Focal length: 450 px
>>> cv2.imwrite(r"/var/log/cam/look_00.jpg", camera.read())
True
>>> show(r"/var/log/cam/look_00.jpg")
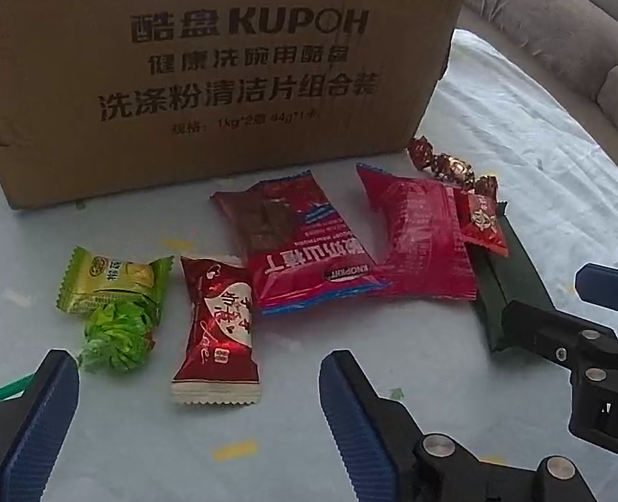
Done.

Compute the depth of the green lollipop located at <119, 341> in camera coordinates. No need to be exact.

14 centimetres.

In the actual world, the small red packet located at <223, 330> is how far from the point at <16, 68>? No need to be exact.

12 centimetres.

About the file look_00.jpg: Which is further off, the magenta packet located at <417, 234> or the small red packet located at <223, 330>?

The magenta packet.

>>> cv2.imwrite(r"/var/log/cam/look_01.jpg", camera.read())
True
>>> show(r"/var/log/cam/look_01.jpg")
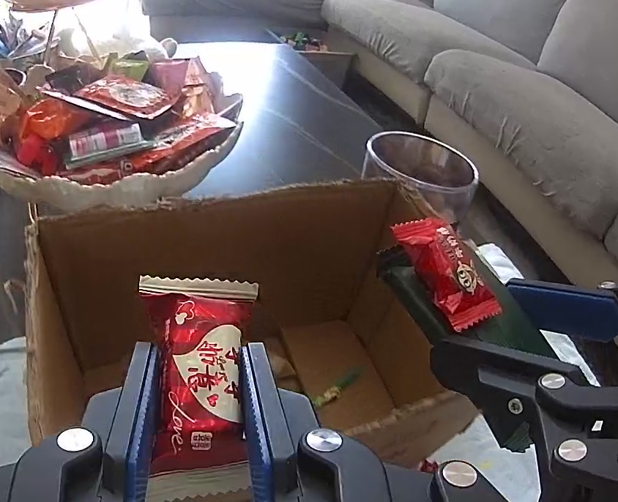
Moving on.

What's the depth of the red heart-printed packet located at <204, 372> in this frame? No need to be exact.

11 centimetres.

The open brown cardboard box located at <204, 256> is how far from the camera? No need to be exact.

26 centimetres.

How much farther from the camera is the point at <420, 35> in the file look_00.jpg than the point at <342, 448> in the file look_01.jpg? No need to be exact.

12 centimetres.

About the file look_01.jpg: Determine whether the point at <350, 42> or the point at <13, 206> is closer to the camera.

The point at <13, 206>.

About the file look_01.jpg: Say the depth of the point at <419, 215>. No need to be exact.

28 centimetres.

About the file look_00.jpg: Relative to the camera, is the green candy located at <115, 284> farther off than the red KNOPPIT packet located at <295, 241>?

Nope.

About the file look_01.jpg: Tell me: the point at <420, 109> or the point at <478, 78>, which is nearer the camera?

The point at <478, 78>.

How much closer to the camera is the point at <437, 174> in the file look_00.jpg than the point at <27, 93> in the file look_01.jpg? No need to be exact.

11 centimetres.

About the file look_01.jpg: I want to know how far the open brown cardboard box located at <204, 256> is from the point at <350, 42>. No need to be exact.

156 centimetres.

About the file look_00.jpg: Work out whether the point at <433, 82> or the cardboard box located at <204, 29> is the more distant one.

The point at <433, 82>.

